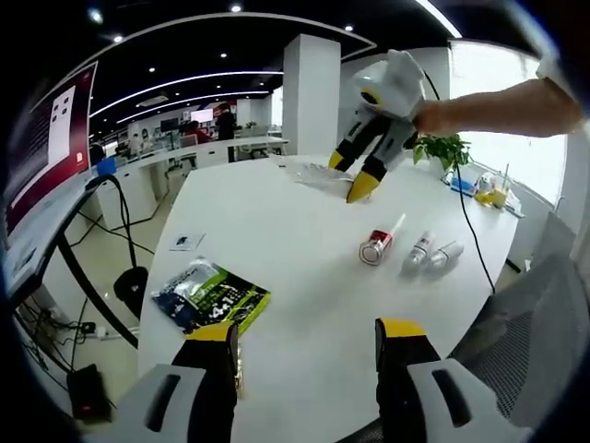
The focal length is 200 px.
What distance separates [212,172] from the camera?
823mm

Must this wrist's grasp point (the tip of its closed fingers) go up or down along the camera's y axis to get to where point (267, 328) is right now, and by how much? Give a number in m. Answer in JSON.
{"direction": "down", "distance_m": 0.056}

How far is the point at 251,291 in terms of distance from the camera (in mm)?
242

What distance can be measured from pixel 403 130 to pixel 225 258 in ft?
1.038

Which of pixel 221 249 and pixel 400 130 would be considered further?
pixel 221 249

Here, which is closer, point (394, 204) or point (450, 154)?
point (394, 204)

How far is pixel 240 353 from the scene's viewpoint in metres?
0.168

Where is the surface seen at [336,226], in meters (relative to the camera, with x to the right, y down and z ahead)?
(0.067, -0.015, 0.395)

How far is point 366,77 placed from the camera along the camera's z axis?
147 millimetres

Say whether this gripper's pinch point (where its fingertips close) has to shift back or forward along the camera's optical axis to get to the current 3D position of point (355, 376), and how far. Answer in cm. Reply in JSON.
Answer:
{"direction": "forward", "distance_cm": 2.5}

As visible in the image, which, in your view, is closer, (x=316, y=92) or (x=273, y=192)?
(x=273, y=192)

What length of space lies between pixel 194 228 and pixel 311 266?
0.904 feet

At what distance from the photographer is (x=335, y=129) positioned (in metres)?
2.749

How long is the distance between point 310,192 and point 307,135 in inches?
96.31

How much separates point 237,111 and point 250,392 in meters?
6.606

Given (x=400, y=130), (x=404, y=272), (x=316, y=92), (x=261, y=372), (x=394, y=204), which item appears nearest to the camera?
(x=261, y=372)

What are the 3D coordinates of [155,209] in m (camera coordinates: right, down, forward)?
(-2.054, -0.343, 2.105)

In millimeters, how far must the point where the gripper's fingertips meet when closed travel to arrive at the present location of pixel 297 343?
90

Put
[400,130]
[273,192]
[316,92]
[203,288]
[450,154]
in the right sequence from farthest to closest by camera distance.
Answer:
[316,92], [450,154], [273,192], [203,288], [400,130]

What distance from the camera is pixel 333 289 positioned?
0.827 feet

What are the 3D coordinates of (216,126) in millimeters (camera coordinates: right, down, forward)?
(-2057, -2503, 3735)

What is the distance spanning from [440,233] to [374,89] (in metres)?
0.370

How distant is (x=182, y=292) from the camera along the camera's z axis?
0.228m

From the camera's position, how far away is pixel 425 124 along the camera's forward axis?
0.581ft

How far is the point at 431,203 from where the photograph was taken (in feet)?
1.796

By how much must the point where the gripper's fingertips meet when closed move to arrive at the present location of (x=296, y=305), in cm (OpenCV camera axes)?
(-0.7, 3.7, 10.6)

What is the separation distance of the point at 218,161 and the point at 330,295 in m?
2.270
